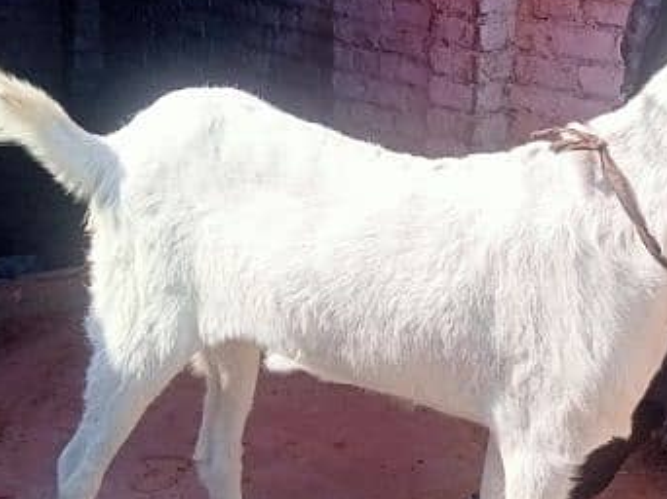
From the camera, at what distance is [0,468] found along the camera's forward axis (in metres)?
3.44

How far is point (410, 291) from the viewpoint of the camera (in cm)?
204

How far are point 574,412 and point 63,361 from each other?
8.42ft

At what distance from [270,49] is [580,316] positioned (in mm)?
4157

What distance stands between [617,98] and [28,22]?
454 cm

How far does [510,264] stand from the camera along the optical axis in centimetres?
199

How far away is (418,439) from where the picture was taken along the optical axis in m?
3.68

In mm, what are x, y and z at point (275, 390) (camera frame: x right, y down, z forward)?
(-203, 516, 4044)

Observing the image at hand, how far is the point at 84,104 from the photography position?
7414 millimetres

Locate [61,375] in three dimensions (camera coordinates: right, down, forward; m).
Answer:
(-0.95, 0.45, 4.03)

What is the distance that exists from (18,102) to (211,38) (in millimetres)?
4252

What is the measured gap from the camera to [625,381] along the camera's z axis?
77.5 inches

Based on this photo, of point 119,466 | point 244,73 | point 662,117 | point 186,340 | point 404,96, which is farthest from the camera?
point 244,73

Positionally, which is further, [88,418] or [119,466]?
[119,466]

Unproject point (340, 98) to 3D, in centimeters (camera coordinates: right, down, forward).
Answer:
(4, -70, 516)

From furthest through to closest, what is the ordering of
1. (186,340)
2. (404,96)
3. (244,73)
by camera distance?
(244,73), (404,96), (186,340)

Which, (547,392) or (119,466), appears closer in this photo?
(547,392)

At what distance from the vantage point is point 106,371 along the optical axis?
7.95ft

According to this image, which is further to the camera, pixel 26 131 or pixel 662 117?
pixel 26 131

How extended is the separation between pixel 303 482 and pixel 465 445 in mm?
591

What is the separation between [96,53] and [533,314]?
19.7 ft

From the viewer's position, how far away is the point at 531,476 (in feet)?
6.70

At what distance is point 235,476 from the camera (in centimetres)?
267
